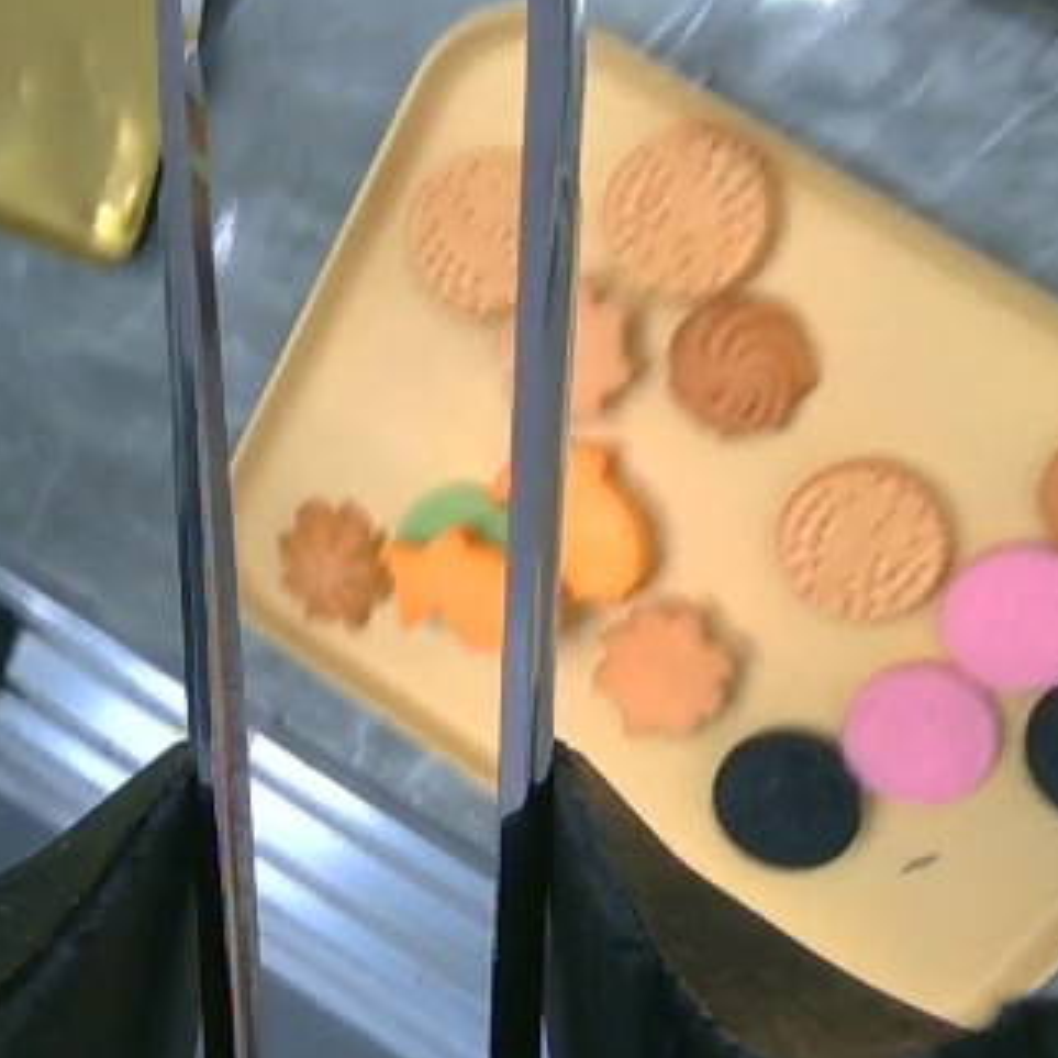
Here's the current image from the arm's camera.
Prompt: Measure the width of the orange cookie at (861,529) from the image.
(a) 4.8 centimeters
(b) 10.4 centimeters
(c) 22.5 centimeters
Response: (a)

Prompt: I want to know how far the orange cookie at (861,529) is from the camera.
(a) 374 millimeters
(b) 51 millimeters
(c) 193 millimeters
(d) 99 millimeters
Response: (a)

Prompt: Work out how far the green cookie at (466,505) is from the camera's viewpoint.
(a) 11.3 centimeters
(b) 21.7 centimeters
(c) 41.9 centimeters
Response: (c)

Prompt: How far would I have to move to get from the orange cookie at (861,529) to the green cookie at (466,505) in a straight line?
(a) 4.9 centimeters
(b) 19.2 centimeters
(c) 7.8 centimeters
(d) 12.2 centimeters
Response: (d)

